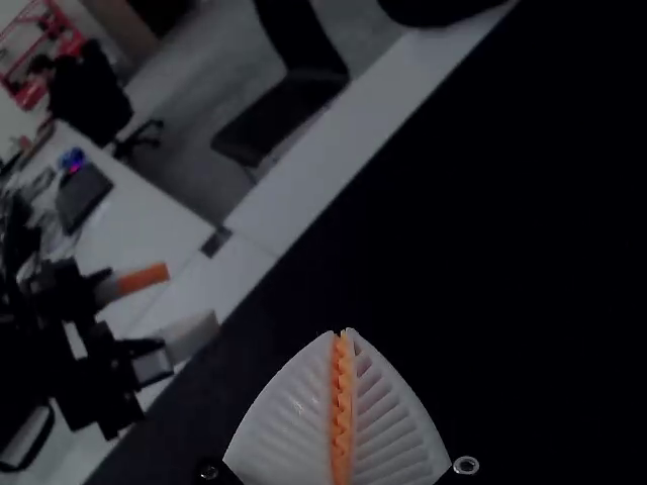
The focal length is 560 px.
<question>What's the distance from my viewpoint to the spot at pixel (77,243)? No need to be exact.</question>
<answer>45 inches.</answer>
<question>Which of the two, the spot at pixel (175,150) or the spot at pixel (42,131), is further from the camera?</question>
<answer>The spot at pixel (175,150).</answer>
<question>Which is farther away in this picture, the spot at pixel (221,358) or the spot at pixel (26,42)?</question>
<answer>The spot at pixel (26,42).</answer>
